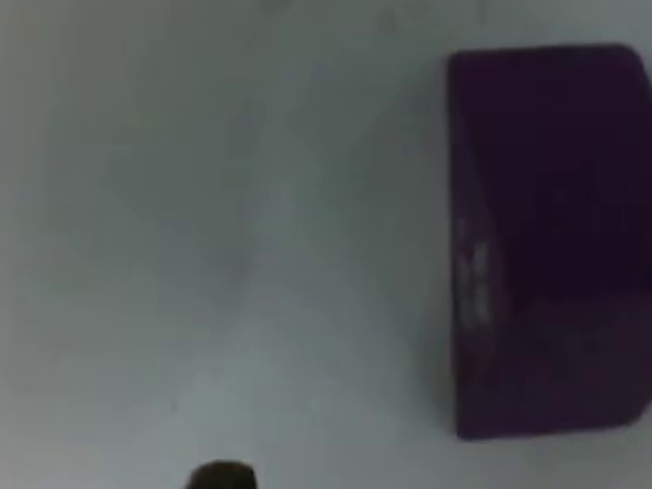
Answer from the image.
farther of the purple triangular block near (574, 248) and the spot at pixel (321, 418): The spot at pixel (321, 418).
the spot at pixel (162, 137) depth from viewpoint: 6.3 inches.
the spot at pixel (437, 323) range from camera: 6.7 inches.
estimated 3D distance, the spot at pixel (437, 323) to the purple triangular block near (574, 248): 1.4 inches.
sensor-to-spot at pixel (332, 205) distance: 6.5 inches.
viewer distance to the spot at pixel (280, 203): 6.4 inches.
